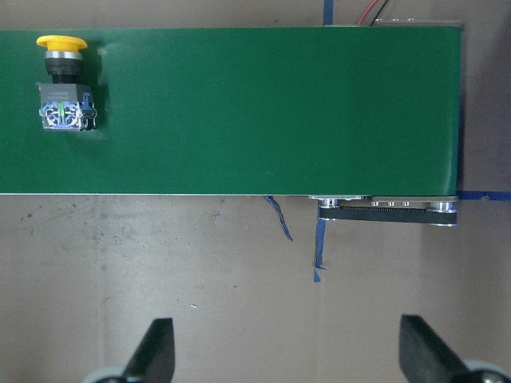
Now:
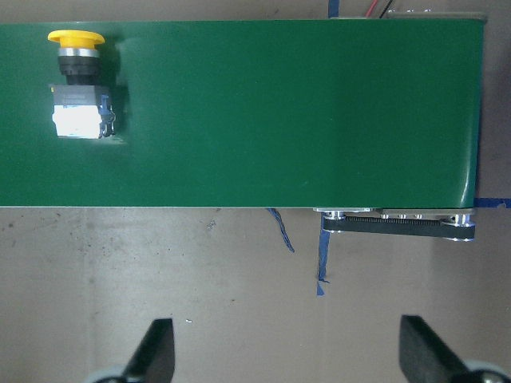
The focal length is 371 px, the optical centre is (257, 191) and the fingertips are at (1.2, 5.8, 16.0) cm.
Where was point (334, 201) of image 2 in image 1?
[328, 188]
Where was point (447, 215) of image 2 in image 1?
[432, 202]
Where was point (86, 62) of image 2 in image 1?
[70, 63]
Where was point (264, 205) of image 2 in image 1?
[261, 192]
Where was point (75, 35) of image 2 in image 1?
[60, 40]
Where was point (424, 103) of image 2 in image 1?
[409, 102]
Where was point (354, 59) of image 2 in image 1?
[347, 62]
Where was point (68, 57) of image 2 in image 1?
[54, 59]
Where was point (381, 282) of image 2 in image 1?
[374, 269]
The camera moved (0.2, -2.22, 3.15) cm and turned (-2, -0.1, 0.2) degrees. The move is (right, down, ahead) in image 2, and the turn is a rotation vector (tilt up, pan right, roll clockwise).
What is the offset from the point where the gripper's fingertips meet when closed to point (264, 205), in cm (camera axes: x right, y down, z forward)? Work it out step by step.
Same point in image 1: (261, 192)
Lens distortion: small
Corrected for the turn = (261, 192) rotated by (2, 0.1, -0.2) degrees = (262, 179)
Disparity in y = 179 - 205 = -26 px
Pixels from centre = 179 - 191 = -12 px
Depth = (focal length × move down - pixels from centre × move ahead) / disparity = (371 × (-2.22) - (-12) × 3.15) / (-26) = (-823.62 - (-37.8)) / (-26) = -785.82 / (-26) = 30.2 cm
Right of the camera = (x - centre x) × depth / focal length = (264 - 257) × 30.2 / 371 = 0.6 cm
Down from the camera = (y - centre y) × depth / focal length = (205 - 191) × 30.2 / 371 = 1.1 cm
Offset = (right, down, depth) - fingertips = (0.6, 1.1, 30.2) - (1.2, 5.8, 16.0) = (-0.6, -4.7, 14.2) cm
Would the fingertips close on that exact spot? no
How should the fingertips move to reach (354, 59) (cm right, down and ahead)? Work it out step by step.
Same point in image 1: (347, 62)
Lens distortion: small
Corrected for the turn = (347, 62) rotated by (2, 0.1, -0.2) degrees = (348, 47)
Disparity in y = 47 - 59 = -12 px
Pixels from centre = 47 - 191 = -144 px
Depth = (focal length × move down - pixels from centre × move ahead) / disparity = (371 × (-2.22) - (-144) × 3.15) / (-12) = (-823.62 - (-453.6)) / (-12) = -370.02 / (-12) = 30.8 cm
Right of the camera = (x - centre x) × depth / focal length = (354 - 257) × 30.8 / 371 = 8.1 cm
Down from the camera = (y - centre y) × depth / focal length = (59 - 191) × 30.8 / 371 = -11.0 cm
Offset = (right, down, depth) - fingertips = (8.1, -11.0, 30.8) - (1.2, 5.8, 16.0) = (6.9, -16.8, 14.8) cm
Would the fingertips close on that exact spot? no
